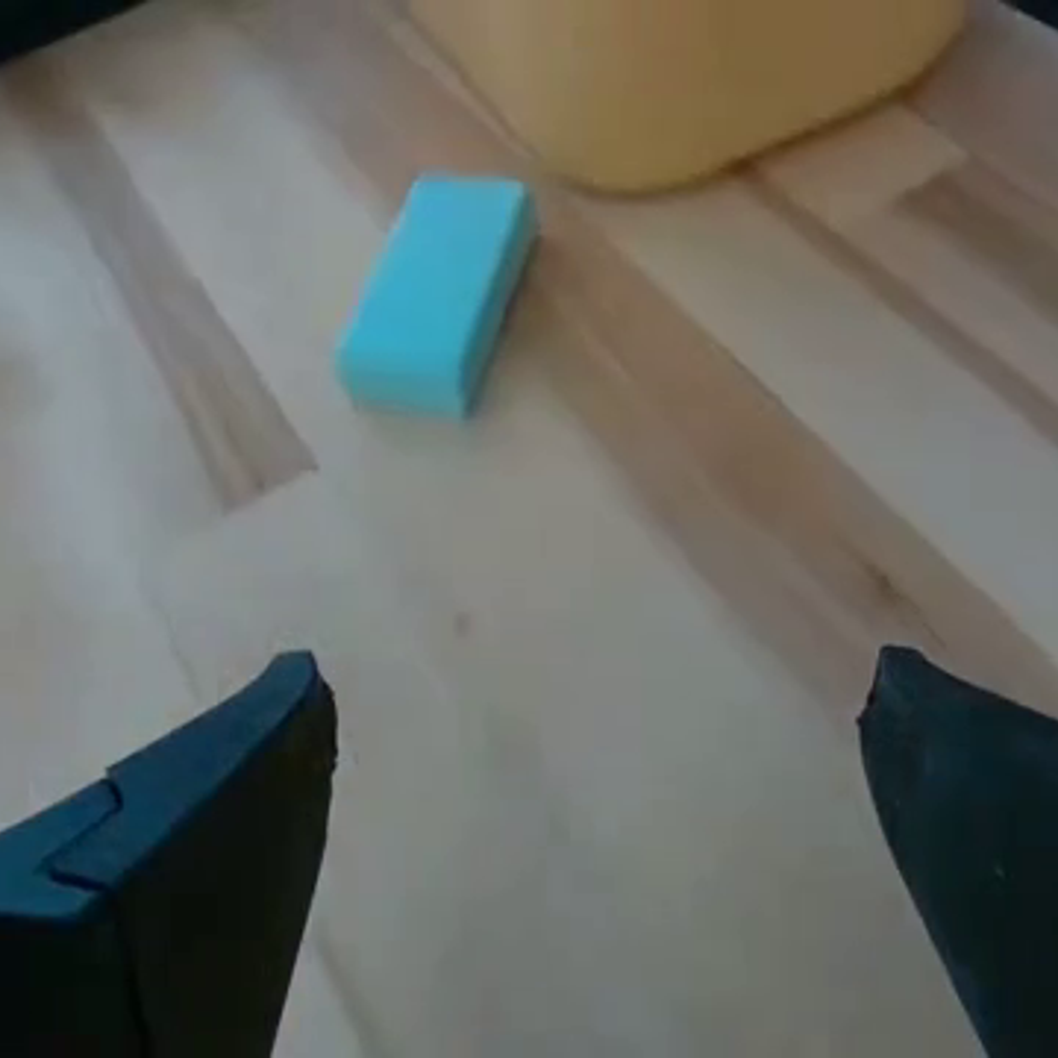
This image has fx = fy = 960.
viewer distance to the yellow tray: 8.2 inches
the teal block breadth: 1.3 inches
the teal block depth from viewpoint: 8.5 inches
